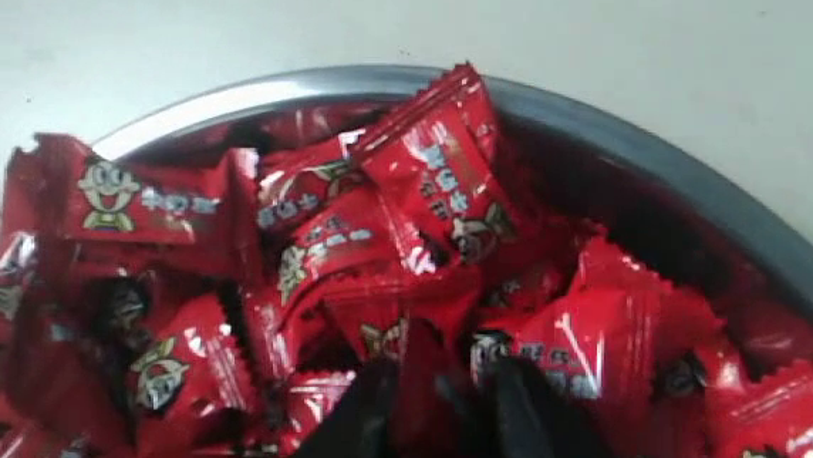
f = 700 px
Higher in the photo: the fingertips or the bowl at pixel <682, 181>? The bowl at pixel <682, 181>.
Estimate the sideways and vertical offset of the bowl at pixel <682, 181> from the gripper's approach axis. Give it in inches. Right 1.6 in; up 1.4 in.
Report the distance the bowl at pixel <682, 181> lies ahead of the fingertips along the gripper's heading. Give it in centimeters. Around 1.7 cm.
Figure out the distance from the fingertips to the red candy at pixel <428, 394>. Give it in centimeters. Around 1.2 cm.
